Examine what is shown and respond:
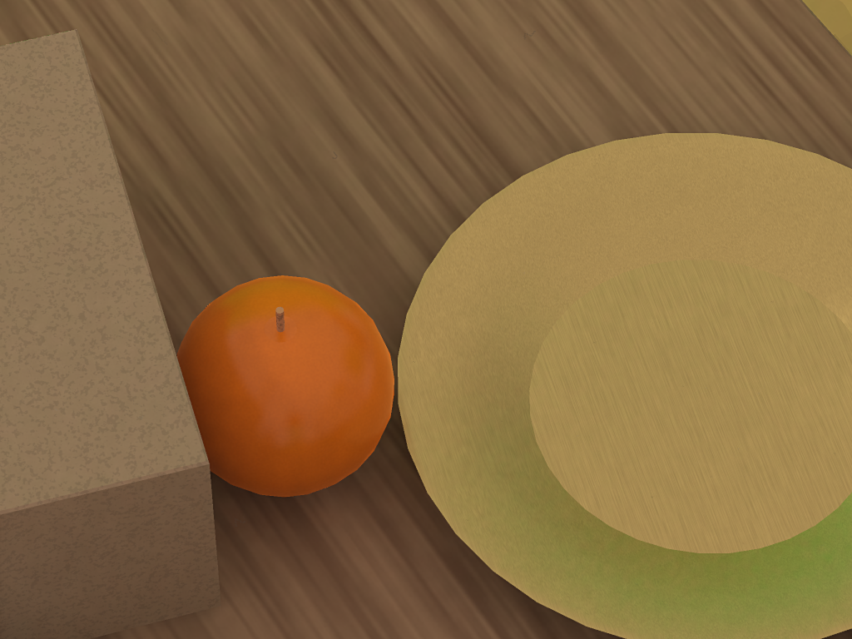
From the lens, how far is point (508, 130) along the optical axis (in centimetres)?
118.7

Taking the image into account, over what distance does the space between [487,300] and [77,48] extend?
0.158 m

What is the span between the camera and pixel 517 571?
3.505 ft

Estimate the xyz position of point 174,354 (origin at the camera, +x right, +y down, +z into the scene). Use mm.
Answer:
(-75, 11, 1031)

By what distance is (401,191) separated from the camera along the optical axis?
3.845 ft

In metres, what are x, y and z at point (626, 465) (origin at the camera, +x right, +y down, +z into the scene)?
(0.064, 0.047, 1.106)

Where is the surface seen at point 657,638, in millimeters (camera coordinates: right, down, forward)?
(71, 98, 1055)

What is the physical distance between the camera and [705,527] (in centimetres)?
109.3

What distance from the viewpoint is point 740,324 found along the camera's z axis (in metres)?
1.137

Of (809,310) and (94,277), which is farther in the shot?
(809,310)

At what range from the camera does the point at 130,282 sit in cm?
104.5

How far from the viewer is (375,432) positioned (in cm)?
107.6

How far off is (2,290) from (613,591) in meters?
0.210

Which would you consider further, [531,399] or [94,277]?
[531,399]

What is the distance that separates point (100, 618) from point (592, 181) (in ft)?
0.750

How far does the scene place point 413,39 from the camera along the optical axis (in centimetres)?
120.9

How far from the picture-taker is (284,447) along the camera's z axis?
105.8 cm

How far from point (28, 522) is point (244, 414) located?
0.273 feet

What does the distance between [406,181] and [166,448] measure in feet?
0.642

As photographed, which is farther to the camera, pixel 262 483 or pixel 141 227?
pixel 141 227

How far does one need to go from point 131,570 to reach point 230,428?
53mm
